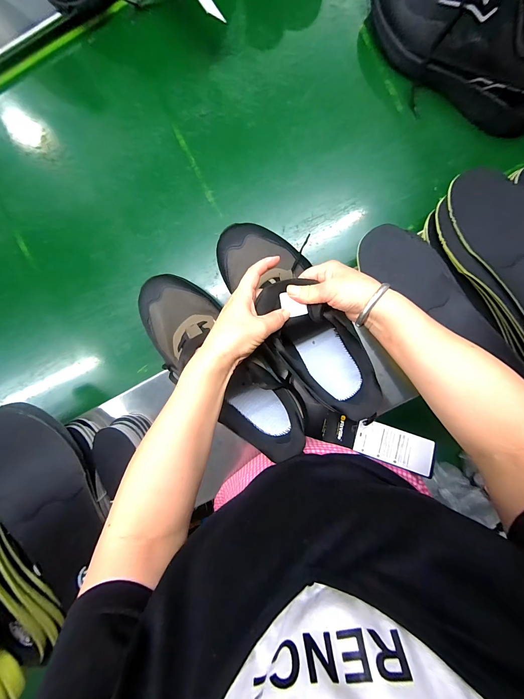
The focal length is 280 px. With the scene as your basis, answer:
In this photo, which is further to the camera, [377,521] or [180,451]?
[180,451]

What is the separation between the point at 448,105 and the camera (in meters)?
0.45

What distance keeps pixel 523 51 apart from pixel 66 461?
851 millimetres

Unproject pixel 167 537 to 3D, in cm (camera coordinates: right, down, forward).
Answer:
(-8.4, 16.8, 25.1)

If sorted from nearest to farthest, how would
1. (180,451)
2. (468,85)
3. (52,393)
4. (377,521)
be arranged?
(377,521), (180,451), (468,85), (52,393)

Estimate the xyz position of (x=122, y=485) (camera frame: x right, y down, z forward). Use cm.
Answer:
(-13.1, 12.7, 26.2)

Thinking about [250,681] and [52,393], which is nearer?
[250,681]

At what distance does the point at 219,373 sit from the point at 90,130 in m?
0.50

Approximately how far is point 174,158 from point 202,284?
0.701 feet

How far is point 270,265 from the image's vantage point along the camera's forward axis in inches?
12.74

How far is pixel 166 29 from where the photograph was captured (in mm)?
456

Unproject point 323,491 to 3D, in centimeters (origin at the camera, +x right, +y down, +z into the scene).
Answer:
(5.5, 12.6, 24.8)

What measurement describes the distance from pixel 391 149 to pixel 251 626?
2.024 ft

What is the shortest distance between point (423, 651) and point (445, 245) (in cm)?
43.8

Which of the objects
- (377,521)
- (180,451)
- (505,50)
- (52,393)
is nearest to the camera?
(377,521)

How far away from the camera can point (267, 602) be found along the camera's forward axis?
0.17 meters

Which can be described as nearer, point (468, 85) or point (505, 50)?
point (505, 50)

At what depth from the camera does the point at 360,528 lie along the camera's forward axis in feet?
0.63

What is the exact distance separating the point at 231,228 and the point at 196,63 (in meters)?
0.31

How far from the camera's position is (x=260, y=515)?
0.24m

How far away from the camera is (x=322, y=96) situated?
1.501ft

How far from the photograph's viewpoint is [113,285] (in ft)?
1.70

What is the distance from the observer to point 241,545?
0.711 ft
